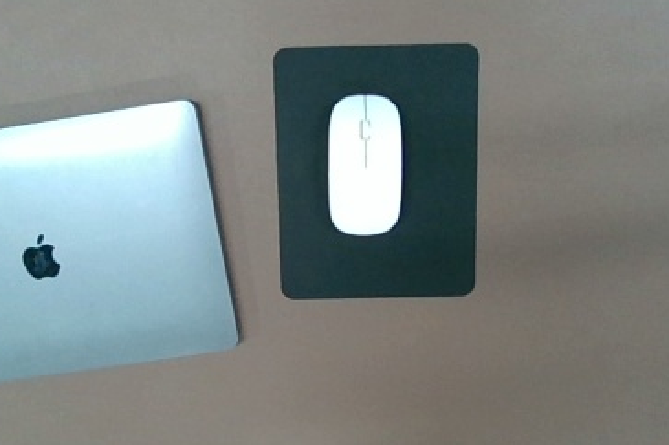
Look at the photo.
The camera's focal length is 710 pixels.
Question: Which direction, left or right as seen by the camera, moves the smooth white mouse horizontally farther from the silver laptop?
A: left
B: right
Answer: B: right

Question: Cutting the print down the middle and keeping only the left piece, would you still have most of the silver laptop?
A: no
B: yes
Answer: B: yes

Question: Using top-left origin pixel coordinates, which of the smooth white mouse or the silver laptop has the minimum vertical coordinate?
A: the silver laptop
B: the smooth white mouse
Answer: B: the smooth white mouse

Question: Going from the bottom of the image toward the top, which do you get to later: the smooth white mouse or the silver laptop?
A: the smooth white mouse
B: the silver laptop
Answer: A: the smooth white mouse

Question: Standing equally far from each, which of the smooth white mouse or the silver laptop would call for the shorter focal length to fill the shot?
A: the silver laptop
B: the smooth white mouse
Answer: A: the silver laptop

